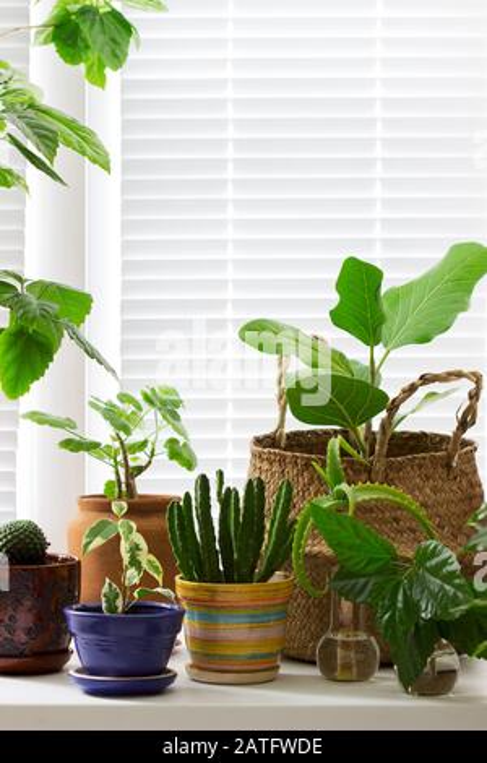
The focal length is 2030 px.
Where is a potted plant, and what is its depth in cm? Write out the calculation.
Location: (232, 580)
Opposite edges: (221, 473), (236, 682)
Apparent size = √((236 - 221)² + (682 - 473)²) = 210 px
Physical size ≈ 22.3 cm
Depth = focal length × physical size / apparent size = 2030 × 22.3 / 210 = 215.6 cm
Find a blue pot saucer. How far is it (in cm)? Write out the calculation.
Location: (122, 684)
Opposite edges: (73, 681), (171, 684)
Apparent size = √((171 - 73)² + (684 - 681)²) = 98 px
Physical size ≈ 10.0 cm
Depth = focal length × physical size / apparent size = 2030 × 10.0 / 98 = 207.1 cm
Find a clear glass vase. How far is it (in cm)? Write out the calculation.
Location: (348, 643)
Opposite edges: (340, 596), (351, 681)
Apparent size = √((351 - 340)² + (681 - 596)²) = 86 px
Physical size ≈ 9.1 cm
Depth = focal length × physical size / apparent size = 2030 × 9.1 / 86 = 214.8 cm
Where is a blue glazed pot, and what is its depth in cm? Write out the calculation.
Location: (125, 638)
Opposite edges: (75, 640), (176, 637)
Apparent size = √((176 - 75)² + (640 - 637)²) = 101 px
Physical size ≈ 10.3 cm
Depth = focal length × physical size / apparent size = 2030 × 10.3 / 101 = 207.0 cm
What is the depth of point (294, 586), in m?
2.227
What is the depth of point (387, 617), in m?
2.039
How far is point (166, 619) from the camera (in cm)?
208.3
